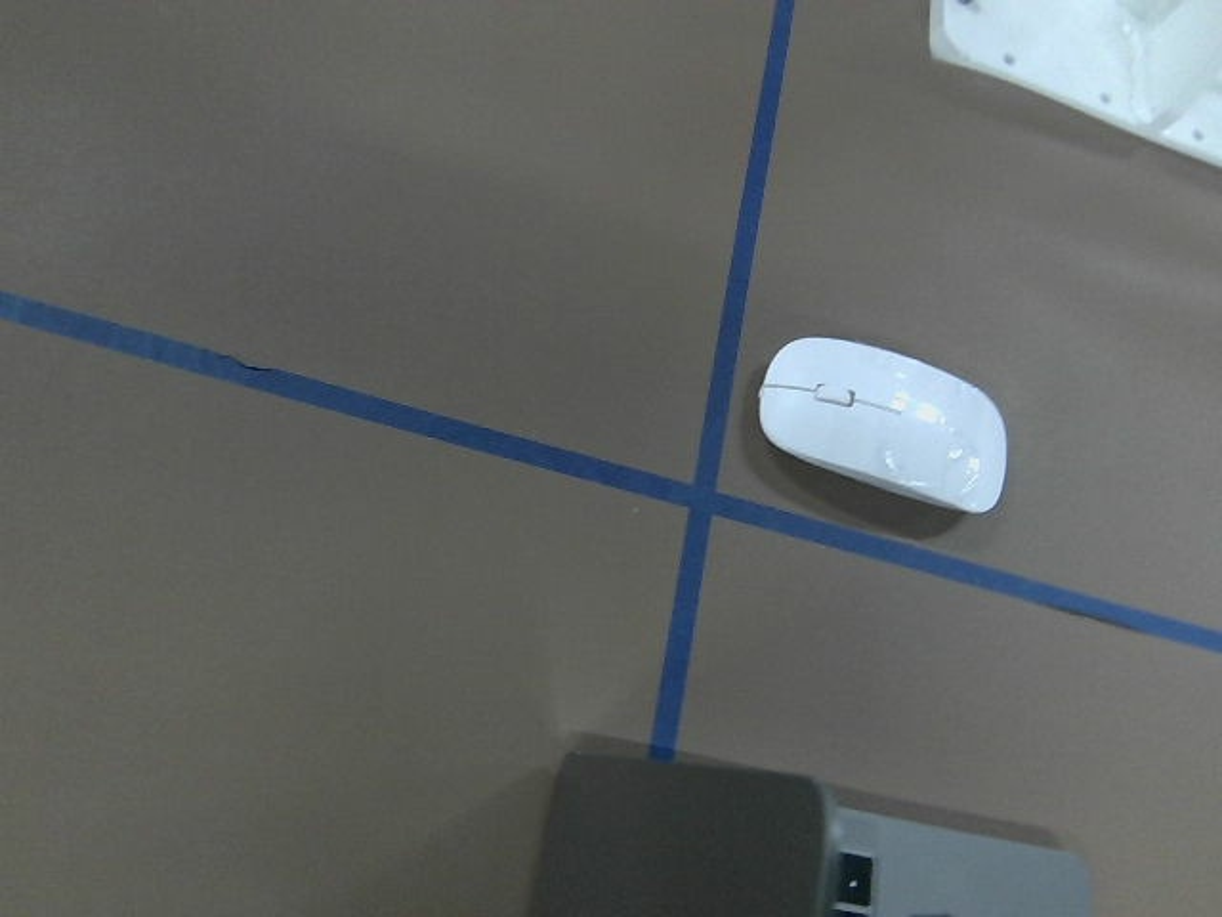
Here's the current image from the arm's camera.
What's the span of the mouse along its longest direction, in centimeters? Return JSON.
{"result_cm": 11.1}
